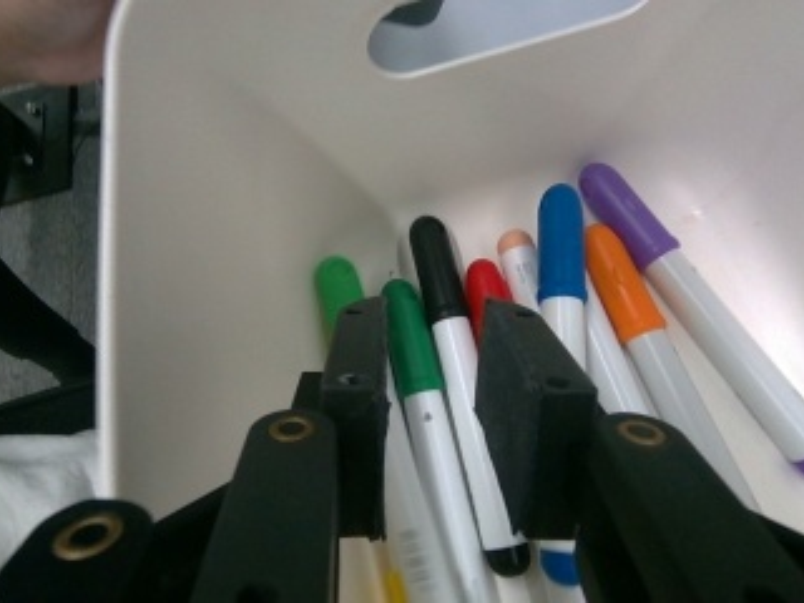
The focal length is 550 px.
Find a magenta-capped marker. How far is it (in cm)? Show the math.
Location: (611, 197)
Opposite edges: (583, 169), (660, 256)
Size in the image = sqrt((660 - 583)^2 + (256 - 169)^2) = 116 px
Actual size: about 4.4 cm
Distance = focal length * actual size / size in the image = 550 * 4.4 / 116 = 20.9 cm
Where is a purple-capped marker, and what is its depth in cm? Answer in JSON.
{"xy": [802, 435], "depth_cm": 17.8}
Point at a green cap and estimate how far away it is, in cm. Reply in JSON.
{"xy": [413, 358], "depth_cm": 19.8}
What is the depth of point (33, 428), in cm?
43.8
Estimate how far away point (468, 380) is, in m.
0.19
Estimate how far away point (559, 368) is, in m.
0.08
